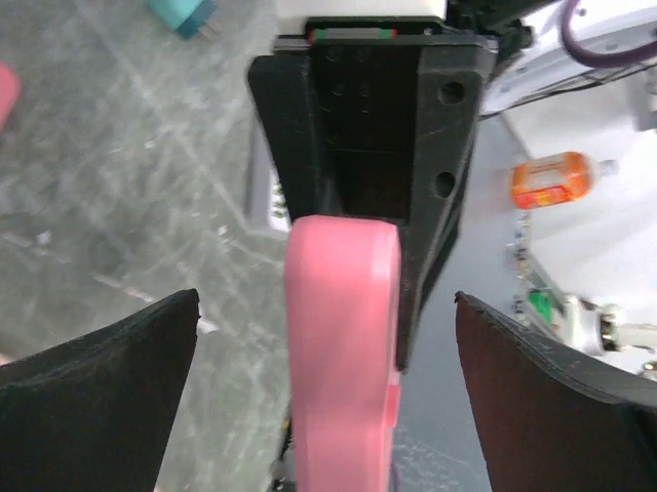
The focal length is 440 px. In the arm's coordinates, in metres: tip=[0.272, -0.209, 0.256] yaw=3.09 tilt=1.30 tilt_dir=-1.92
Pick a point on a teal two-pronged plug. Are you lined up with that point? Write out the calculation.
Teal two-pronged plug: pixel (180, 21)
Where the gripper would land if it went straight down: (325, 300)
Gap right in the picture ≈ 0.025 m, after correcting for the viewing angle (in raw pixels, the point is left of the landing spot)
Gap up in the picture ≈ 0.273 m
Picture right, in the arm's axes = (cos(yaw), sin(yaw)) = (cos(3.09), sin(3.09)) = (-0.999, 0.052)
Picture up, in the arm's axes = (-sin(yaw), cos(yaw)) = (-0.052, -0.999)
Move = gap right * picture right + gap up * picture up = 0.025 * (-0.999, 0.052) + 0.273 * (-0.052, -0.999) = (-0.039, -0.271) m
Goal = tip + move = (0.272, -0.209) + (-0.039, -0.271) = (0.233, -0.480) m
Distance to move = sqrt((-0.039)^2 + (-0.271)^2) = 0.274 m
Lined up (within 0.02 m)? 0.274 >= 0.02, so no
